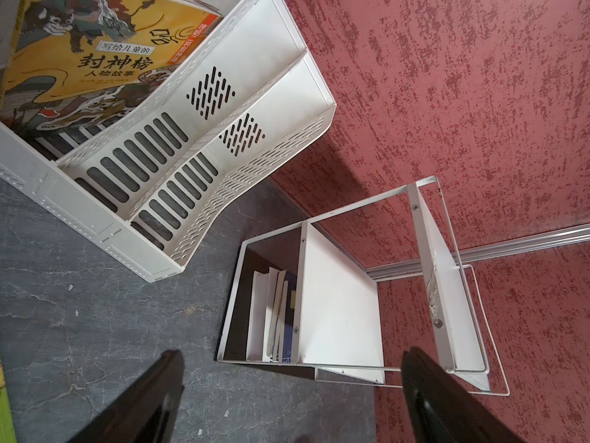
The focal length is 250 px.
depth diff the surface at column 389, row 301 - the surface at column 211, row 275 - 55 cm
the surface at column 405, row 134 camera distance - 55 cm
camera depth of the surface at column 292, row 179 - 70 cm
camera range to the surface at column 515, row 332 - 73 cm
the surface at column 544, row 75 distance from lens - 43 cm
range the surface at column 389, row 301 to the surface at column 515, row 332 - 38 cm
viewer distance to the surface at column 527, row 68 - 42 cm
